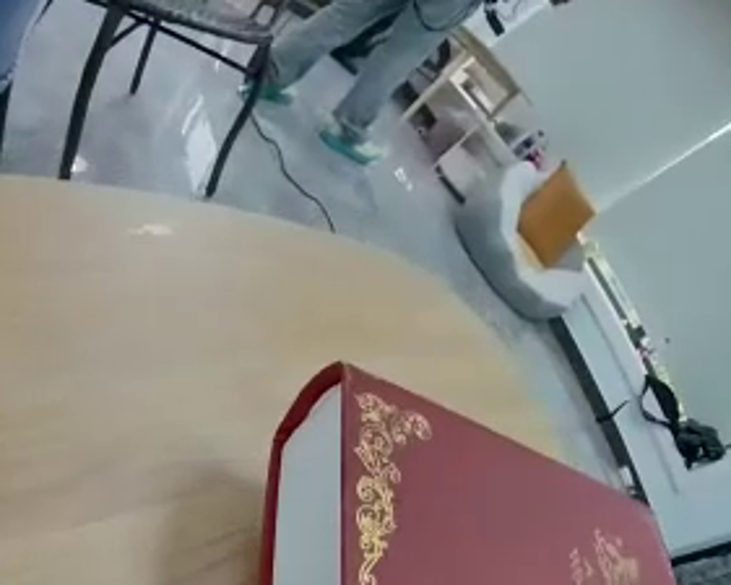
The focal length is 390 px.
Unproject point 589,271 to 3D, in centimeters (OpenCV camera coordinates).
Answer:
(140.9, -20.1, 236.3)

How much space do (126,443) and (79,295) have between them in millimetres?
72

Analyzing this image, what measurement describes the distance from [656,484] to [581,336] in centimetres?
103.8

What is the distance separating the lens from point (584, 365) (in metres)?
2.237

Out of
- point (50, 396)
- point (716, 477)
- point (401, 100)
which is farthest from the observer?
point (401, 100)

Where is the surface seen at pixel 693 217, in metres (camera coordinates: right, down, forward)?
(1.989, -0.616, 2.094)

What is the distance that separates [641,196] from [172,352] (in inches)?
115.86

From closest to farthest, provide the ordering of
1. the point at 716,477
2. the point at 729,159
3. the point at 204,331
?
the point at 204,331 < the point at 716,477 < the point at 729,159

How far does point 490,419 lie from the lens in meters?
0.319

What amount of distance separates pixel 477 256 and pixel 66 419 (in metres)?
2.017

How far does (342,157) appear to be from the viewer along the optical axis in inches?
67.27

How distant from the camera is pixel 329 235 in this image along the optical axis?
32.3 centimetres

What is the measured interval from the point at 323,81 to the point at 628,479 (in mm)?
2900

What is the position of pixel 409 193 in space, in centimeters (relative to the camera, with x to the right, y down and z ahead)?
(20.8, -48.6, 198.5)

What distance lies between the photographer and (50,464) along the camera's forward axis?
0.110 m

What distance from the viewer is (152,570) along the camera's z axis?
0.106 m

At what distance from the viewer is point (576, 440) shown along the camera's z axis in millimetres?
1696

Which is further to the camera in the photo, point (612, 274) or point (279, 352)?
point (612, 274)

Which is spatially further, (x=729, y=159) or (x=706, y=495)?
(x=729, y=159)

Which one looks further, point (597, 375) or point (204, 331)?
point (597, 375)

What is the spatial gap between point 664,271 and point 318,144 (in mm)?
2129

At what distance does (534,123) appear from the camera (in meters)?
2.922

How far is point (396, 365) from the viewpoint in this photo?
27.6 cm
